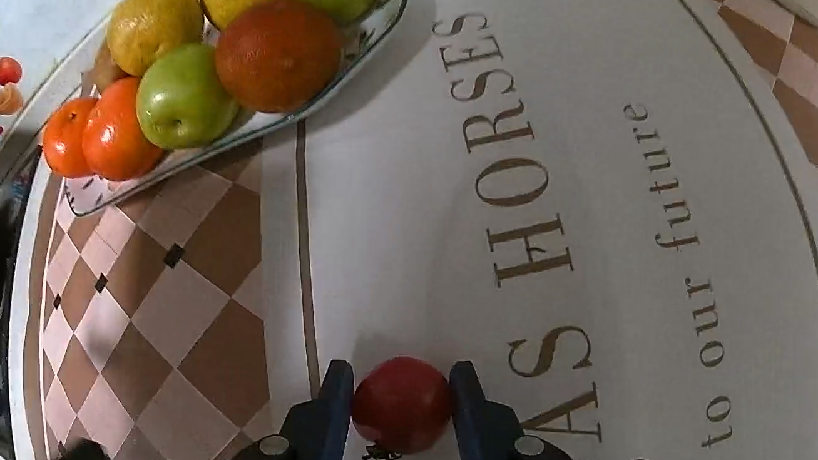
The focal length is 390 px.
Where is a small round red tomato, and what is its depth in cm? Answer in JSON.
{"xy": [401, 405], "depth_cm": 10.9}
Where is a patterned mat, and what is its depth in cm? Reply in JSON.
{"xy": [622, 224], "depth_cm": 12.5}
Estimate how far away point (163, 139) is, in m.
0.152
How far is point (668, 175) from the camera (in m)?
0.123
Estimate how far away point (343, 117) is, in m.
0.171
